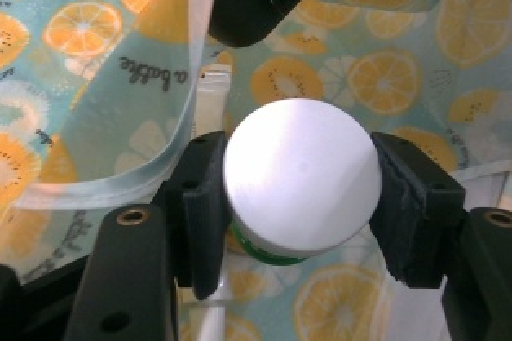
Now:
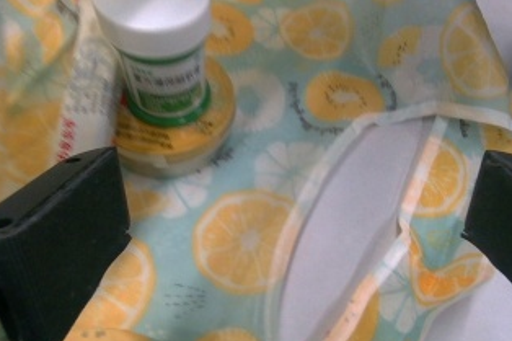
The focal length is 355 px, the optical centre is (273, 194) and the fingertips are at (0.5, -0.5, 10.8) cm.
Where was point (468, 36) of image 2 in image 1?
out of view
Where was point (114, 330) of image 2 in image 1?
out of view
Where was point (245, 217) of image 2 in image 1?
[337, 292]
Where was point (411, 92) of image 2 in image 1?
[484, 150]
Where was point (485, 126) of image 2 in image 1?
out of view
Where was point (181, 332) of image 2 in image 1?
out of view
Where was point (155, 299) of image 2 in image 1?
out of view
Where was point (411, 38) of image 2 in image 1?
[487, 100]
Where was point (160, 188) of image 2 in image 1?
[258, 268]
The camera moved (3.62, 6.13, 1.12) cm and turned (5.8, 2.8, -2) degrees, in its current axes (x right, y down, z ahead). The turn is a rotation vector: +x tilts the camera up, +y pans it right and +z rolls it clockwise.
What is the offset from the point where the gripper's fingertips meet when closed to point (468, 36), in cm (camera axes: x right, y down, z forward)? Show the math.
Same point in image 1: out of view, so can't triangulate
Estimated depth ≈ 18.8 cm
Right of the camera = (x − centre x) × depth / focal length = (468 − 273) × 18.8 / 355 = 10.3 cm
Down from the camera = (y − centre y) × depth / focal length = (36 − 194) × 18.8 / 355 = -8.4 cm
From the fingertips = (right, down, depth) − fingertips = (10.3, -8.4, 18.8) − (0.5, -0.5, 10.8) = (9.8, -7.9, 8.0) cm
Would closing now pinch that exact spot? no
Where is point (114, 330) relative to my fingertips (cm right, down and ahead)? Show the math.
Same point in image 1: out of view, so can't triangulate
Estimated depth ≈ 13.0 cm
Right of the camera = (x − centre x) × depth / focal length = (114 − 273) × 13.0 / 355 = -5.8 cm
Down from the camera = (y − centre y) × depth / focal length = (330 − 194) × 13.0 / 355 = 5.0 cm
From the fingertips = (right, down, depth) − fingertips = (-5.8, 5.0, 13.0) − (0.5, -0.5, 10.8) = (-6.3, 5.5, 2.2) cm
Would closing now pinch that exact spot? no
